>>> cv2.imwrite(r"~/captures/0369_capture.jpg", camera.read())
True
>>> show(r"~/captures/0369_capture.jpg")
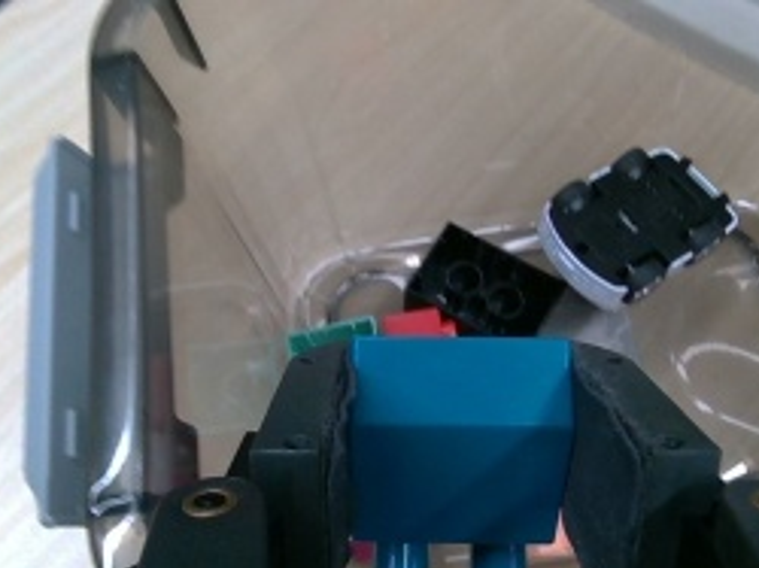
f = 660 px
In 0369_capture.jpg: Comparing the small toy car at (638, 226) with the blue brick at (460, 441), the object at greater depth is the small toy car.
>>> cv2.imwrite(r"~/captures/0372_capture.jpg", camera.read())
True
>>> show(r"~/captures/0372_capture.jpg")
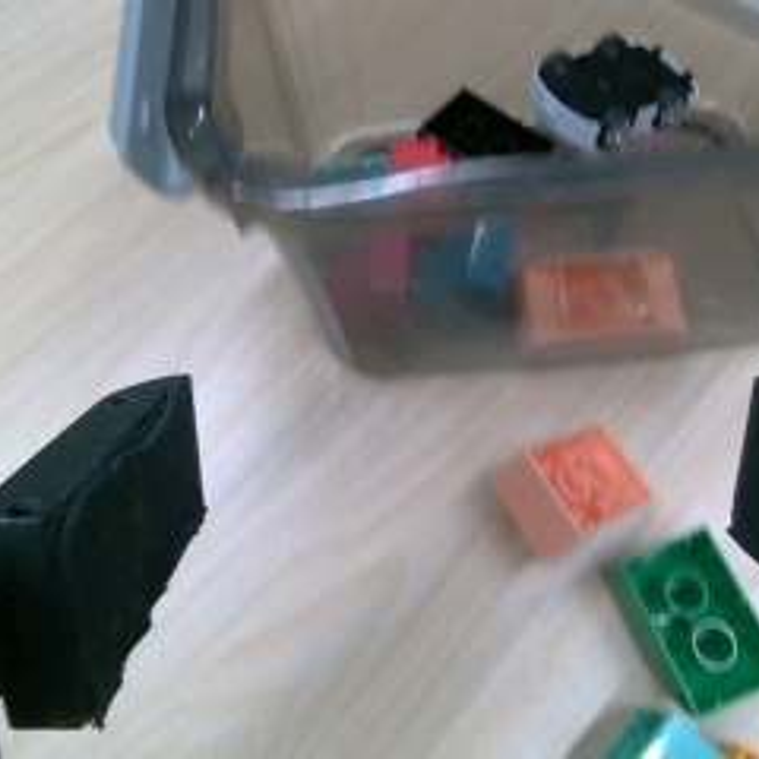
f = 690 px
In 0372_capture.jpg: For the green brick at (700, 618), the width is 1.4 inches.
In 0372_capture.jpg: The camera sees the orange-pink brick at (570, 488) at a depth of 8.9 inches.
